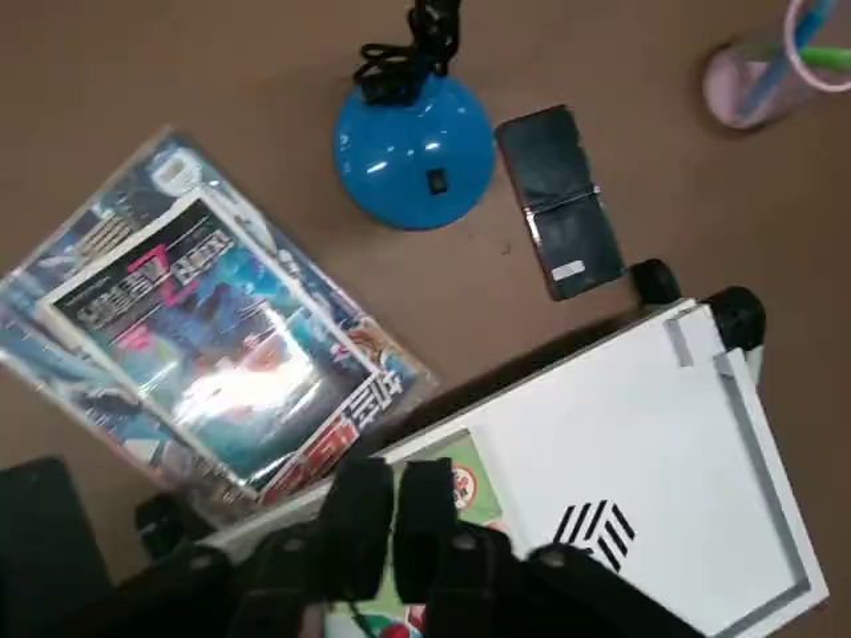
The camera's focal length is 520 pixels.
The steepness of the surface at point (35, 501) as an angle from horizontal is 0 deg.
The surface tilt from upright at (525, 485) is 89 deg.
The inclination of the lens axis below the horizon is 79 deg.
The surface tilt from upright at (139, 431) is 90 deg.
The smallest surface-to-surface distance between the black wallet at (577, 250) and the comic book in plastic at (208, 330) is 17.1 centimetres.
